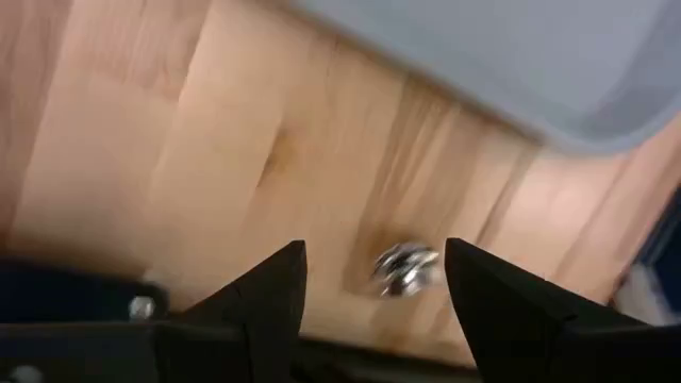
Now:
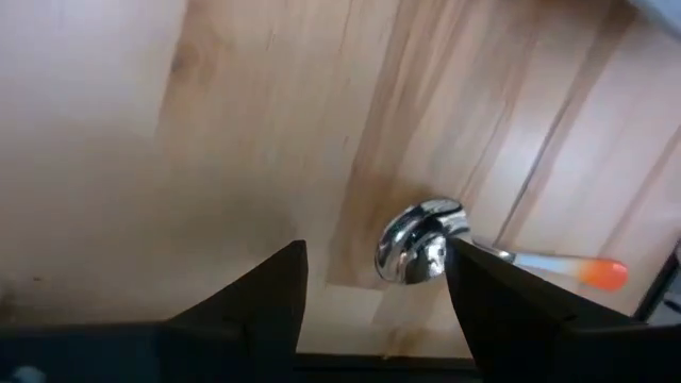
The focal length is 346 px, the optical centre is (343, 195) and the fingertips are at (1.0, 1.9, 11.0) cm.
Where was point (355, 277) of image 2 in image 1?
[358, 291]
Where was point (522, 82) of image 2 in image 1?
[473, 171]
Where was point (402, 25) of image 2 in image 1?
[394, 139]
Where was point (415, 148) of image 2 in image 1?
[401, 209]
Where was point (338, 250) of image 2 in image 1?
[348, 272]
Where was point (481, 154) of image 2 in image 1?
[446, 214]
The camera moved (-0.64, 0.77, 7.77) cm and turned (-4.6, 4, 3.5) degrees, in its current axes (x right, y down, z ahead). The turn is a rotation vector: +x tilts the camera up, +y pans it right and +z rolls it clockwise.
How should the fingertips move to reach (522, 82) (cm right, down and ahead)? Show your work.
Match in image 1: (473, 171)
Lens distortion: small
Without the rotation = (473, 171) rotated by (4.6, -4, -3.5) degrees = (445, 137)
Parallax in x = 445 - 522 = -77 px
Pixels from centre = 445 - 343 = 102 px
Depth = (focal length · move right - pixels from centre · move ahead) / parallax = (346 · (-0.64) - 102 · 7.77) / (-77) = (-221.44 - 792.54) / (-77) = -1013.98 / (-77) = 13.2 cm
Right of the camera = (x - centre x) · depth / focal length = (522 - 343) · 13.2 / 346 = 6.8 cm
Down from the camera = (y - centre y) · depth / focal length = (82 - 195) · 13.2 / 346 = -4.3 cm
Offset = (right, down, depth) - fingertips = (6.8, -4.3, 13.2) - (1.0, 1.9, 11.0) = (5.8, -6.2, 2.2) cm
Between the fingers? no
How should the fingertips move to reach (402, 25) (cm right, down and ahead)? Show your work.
Match in image 1: (394, 139)
Lens distortion: small
Without the rotation = (394, 139) rotated by (4.6, -4, -3.5) degrees = (366, 108)
Parallax in y = 108 - 25 = 83 px
Pixels from centre = 108 - 195 = -87 px
Depth = (focal length · move down - pixels from centre · move ahead) / parallax = (346 · 0.77 - (-87) · 7.77) / 83 = (266.42 - (-675.99)) / 83 = 942.41 / 83 = 11.4 cm
Right of the camera = (x - centre x) · depth / focal length = (402 - 343) · 11.4 / 346 = 1.9 cm
Down from the camera = (y - centre y) · depth / focal length = (25 - 195) · 11.4 / 346 = -5.6 cm
Offset = (right, down, depth) - fingertips = (1.9, -5.6, 11.4) - (1.0, 1.9, 11.0) = (0.9, -7.5, 0.4) cm
Between the fingers? no
